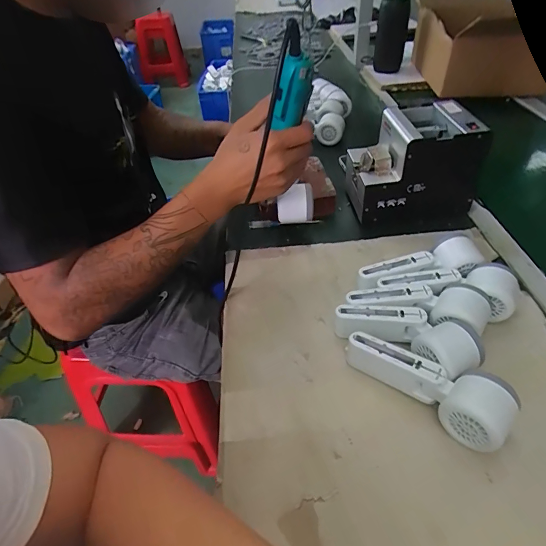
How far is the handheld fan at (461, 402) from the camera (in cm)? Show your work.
Edges: (347, 344), (512, 426)
Actual size ~ 19.2 cm
Apparent size = sqrt((512 - 347)**2 + (426 - 344)**2) = 184 px
Focal length ~ 380 px
Distance from the camera = focal length * actual size / apparent size = 380 * 19.2 / 184 = 39.7 cm
